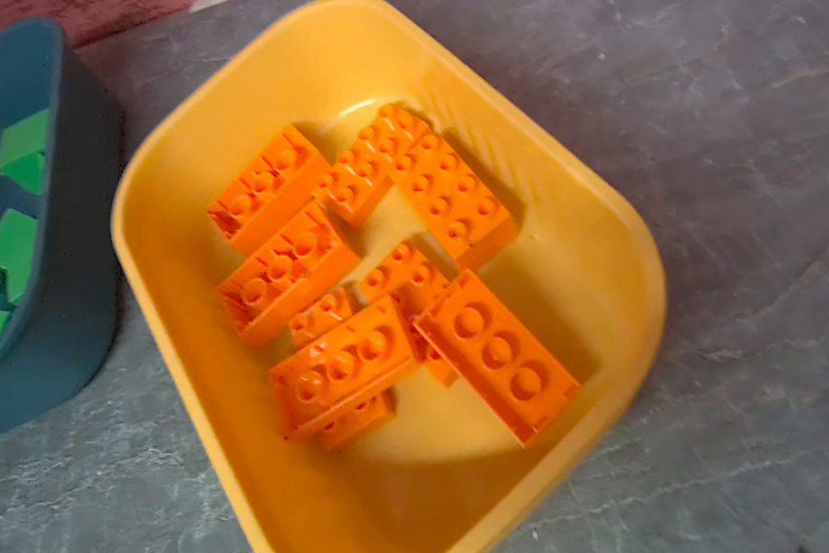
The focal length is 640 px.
Q: Given a 1.9cm finger opening, is the orange lego @ (468, 327) too wide? Write 1 for yes and 0 for no.
A: 1
Q: Which vertical direction in the frame gets the orange lego @ (468, 327) over to the yellow container @ (367, 524)?
A: Down
